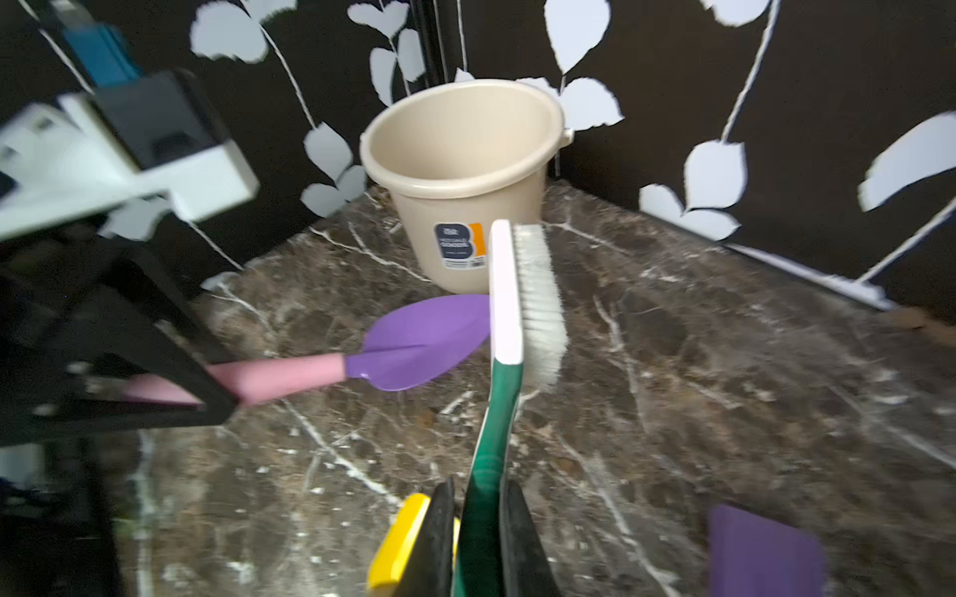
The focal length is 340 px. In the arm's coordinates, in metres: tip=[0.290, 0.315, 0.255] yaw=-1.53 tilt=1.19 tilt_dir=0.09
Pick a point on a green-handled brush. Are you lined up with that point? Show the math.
Green-handled brush: at (529, 334)
Going straight down, the gripper lands at: (475, 497)
Error right in the picture ≈ 0.020 m
Error up in the picture ≈ 0.051 m
Picture right, in the arm's axes = (cos(yaw), sin(yaw)) = (cos(-1.53), sin(-1.53)) = (0.041, -0.999)
Picture up, in the arm's axes = (-sin(yaw), cos(yaw)) = (0.999, 0.041)
Move = error right × picture right + error up × picture up = 0.020 × (0.041, -0.999) + 0.051 × (0.999, 0.041) = (0.052, -0.018) m
Goal = tip + move = (0.290, 0.315) + (0.052, -0.018) = (0.342, 0.297) m
Length of the move = √(0.052² + (-0.018)²) = 0.055 m
Lined up (within 0.02 m)? 0.055 ≥ 0.02, so no
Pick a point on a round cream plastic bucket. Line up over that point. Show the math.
Round cream plastic bucket: at (459, 148)
Going straight down, the gripper lands at: (475, 497)
Error right in the picture ≈ -0.035 m
Error up in the picture ≈ 0.423 m
Picture right, in the arm's axes = (cos(yaw), sin(yaw)) = (cos(-1.53), sin(-1.53)) = (0.041, -0.999)
Picture up, in the arm's axes = (-sin(yaw), cos(yaw)) = (0.999, 0.041)
Move = error right × picture right + error up × picture up = -0.035 × (0.041, -0.999) + 0.423 × (0.999, 0.041) = (0.421, 0.052) m
Goal = tip + move = (0.290, 0.315) + (0.421, 0.052) = (0.711, 0.367) m
Length of the move = √(0.421² + 0.052²) = 0.424 m
Lined up before moving (within 0.02 m)? 0.424 ≥ 0.02, so no
